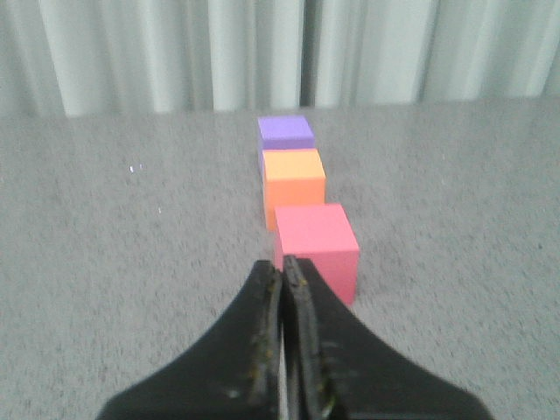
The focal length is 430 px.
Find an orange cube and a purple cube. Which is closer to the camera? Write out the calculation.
Orange cube: at (294, 179), depth ≈ 41.1 cm
Purple cube: at (286, 131), depth ≈ 50.5 cm
Compare the depths: 41.1 < 50.5
Closer to the camera: orange cube
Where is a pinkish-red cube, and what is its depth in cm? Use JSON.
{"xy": [313, 232], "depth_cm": 34.3}
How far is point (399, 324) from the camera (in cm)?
34.5
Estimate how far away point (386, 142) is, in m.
0.62
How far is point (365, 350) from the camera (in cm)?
7.4
